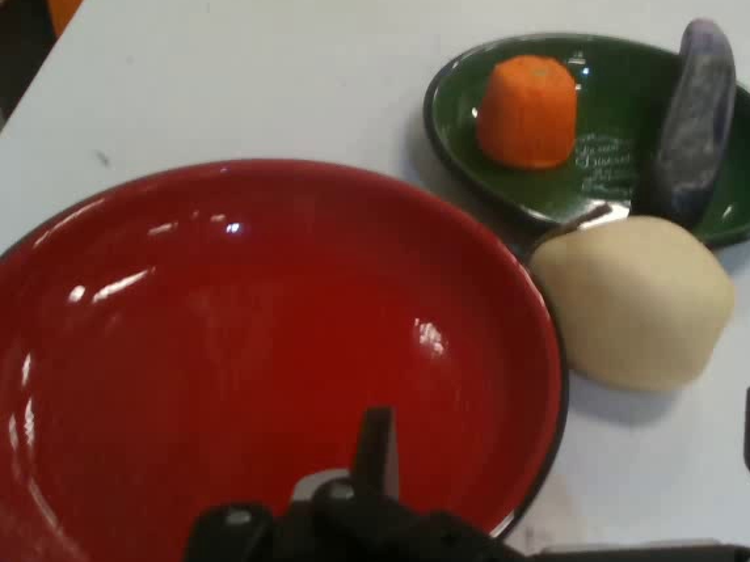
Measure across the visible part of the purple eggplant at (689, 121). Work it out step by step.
Physical size ≈ 3.8 cm
Opposite edges: (664, 114), (729, 134)
Size in the image = sqrt((729 - 664)^2 + (134 - 114)^2) = 68 px
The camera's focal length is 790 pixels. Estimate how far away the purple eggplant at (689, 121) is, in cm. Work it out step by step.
Distance = focal length * physical size / size in the image = 790 * 3.8 / 68 = 44.1 cm
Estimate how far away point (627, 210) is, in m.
0.461
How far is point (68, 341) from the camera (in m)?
0.342
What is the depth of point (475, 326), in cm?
36.3
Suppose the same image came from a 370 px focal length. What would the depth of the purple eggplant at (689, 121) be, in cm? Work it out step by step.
Distance = focal length * physical size / size in the image = 370 * 3.8 / 68 = 20.7 cm
